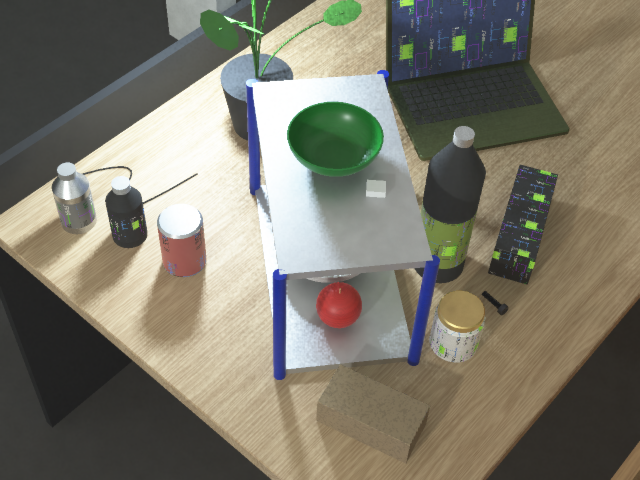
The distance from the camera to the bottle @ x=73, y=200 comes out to 5.4 ft.
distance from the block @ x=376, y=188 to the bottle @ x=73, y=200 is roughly 1.8 ft
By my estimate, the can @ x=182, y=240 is 5.2 ft from the camera.
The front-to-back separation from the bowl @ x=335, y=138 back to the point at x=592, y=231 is 0.8 ft.
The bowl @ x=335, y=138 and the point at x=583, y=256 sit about 1.7 ft from each other.
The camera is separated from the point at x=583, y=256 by 5.6 ft.
